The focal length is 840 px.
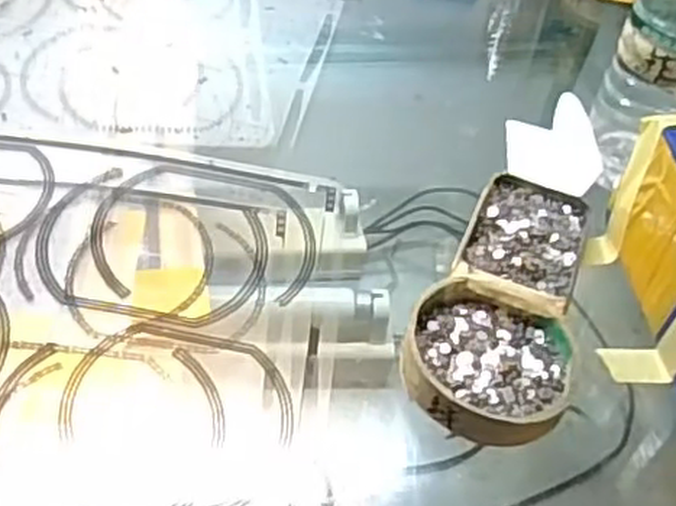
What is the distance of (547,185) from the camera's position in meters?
0.519

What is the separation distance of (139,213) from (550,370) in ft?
0.745

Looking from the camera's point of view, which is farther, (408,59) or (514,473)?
(408,59)

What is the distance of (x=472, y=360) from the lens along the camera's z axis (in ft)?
1.362

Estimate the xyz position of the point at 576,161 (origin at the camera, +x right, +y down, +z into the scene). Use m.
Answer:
(0.142, -0.057, 0.512)

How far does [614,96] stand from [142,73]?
295 mm

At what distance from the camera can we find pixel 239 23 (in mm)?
588

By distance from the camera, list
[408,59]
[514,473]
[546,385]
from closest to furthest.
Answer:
[546,385]
[514,473]
[408,59]

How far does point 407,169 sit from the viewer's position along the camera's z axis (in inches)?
30.92

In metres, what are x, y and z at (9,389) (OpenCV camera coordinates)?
(-0.145, 0.059, 0.367)

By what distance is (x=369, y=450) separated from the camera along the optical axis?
57.6 centimetres

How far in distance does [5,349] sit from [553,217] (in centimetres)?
30.5

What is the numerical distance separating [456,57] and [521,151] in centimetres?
40.7

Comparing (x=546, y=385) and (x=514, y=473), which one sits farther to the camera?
(x=514, y=473)

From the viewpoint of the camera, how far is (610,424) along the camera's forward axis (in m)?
0.617

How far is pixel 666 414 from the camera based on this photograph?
24.81 inches

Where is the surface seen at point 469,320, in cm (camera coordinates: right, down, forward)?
(6.6, 3.3, 43.7)

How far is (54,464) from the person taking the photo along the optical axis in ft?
1.143

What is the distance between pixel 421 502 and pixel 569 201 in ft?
0.717

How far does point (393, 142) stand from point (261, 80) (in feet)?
0.925

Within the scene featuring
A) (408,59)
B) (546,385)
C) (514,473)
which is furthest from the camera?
(408,59)

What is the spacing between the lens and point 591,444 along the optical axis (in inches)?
23.87
